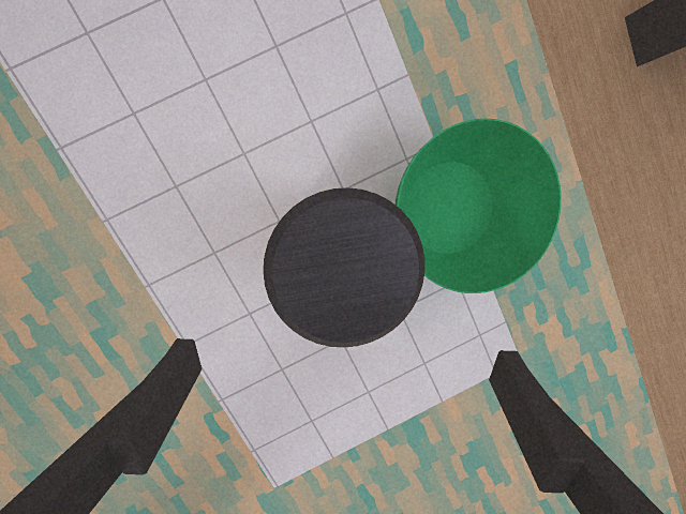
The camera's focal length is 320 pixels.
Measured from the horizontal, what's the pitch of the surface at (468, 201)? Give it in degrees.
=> 0
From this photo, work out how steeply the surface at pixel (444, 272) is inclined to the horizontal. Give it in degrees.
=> 66
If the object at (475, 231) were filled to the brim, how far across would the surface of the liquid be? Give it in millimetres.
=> 106
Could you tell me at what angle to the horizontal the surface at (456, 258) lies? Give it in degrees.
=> 57
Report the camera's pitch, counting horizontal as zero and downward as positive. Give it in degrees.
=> 79
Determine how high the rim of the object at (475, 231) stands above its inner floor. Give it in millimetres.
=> 45
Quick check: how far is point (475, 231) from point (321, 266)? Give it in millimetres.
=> 169
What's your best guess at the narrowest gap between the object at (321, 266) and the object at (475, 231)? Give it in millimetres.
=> 9
